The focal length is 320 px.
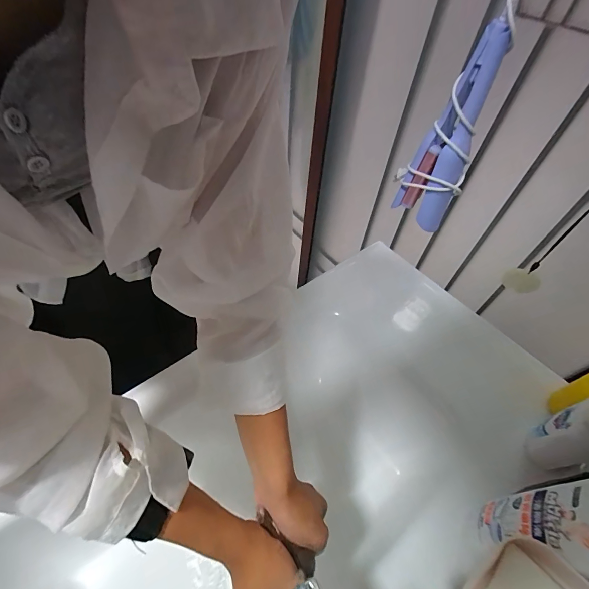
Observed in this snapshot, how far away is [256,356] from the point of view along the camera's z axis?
1.047 ft

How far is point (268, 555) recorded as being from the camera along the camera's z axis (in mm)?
303

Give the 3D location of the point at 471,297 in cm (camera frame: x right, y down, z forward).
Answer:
(34.4, 0.7, 60.8)

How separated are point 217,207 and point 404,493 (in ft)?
1.696

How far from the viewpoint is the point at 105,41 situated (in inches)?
6.32

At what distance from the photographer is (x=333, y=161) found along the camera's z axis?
743mm

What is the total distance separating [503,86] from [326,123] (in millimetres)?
361

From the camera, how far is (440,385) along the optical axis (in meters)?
0.529

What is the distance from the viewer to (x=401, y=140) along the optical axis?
0.576 metres

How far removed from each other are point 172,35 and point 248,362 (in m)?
0.255

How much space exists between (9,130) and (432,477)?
619 millimetres

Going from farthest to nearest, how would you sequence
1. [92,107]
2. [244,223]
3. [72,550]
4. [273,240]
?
[72,550], [273,240], [244,223], [92,107]

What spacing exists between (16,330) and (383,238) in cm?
65.0

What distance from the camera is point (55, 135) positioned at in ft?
0.644

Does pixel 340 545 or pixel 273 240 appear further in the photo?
pixel 340 545

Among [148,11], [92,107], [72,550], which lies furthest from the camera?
[72,550]

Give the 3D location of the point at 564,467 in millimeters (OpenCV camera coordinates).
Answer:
(357, 229, 413)

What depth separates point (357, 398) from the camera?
0.585m

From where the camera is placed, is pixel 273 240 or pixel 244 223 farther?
pixel 273 240

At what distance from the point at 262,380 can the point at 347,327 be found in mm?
343

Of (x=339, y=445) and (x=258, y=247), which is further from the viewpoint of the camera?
(x=339, y=445)

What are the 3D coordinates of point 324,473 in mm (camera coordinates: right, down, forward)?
(52, 308, 541)

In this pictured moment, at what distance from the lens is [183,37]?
156mm
